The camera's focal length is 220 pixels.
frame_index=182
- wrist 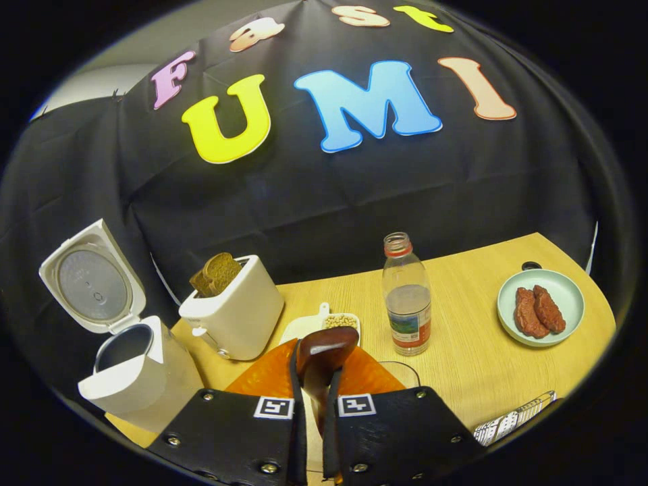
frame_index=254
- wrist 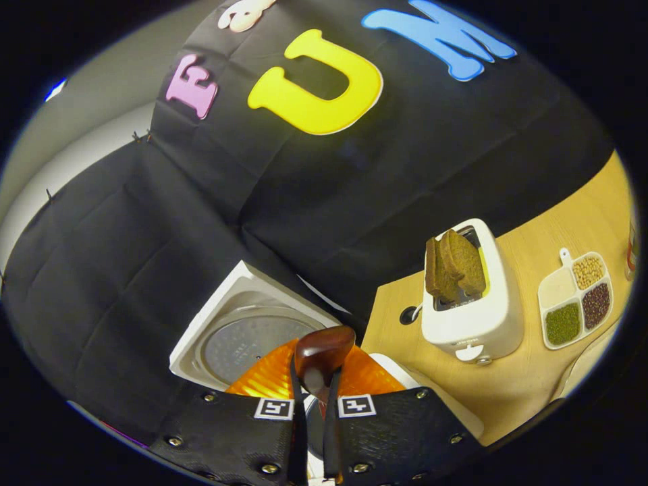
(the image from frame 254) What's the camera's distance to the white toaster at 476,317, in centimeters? ~19.3 cm.
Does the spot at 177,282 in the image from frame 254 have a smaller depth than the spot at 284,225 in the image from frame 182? No.
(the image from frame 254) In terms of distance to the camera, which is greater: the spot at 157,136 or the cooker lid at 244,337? The spot at 157,136.
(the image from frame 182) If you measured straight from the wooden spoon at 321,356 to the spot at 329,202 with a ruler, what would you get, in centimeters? ~52.2 cm.
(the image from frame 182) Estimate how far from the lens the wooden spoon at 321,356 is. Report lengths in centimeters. ~8.7 cm.
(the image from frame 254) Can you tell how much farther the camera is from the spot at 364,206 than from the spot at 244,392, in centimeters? ~48.6 cm.
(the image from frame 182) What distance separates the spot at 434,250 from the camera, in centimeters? ~57.4 cm.
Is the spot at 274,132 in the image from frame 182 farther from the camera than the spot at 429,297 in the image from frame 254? Yes.
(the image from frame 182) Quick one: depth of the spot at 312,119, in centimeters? ~49.4 cm.
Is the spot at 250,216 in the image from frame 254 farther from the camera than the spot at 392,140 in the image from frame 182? Yes.
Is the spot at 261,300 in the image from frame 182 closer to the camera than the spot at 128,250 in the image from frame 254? Yes.
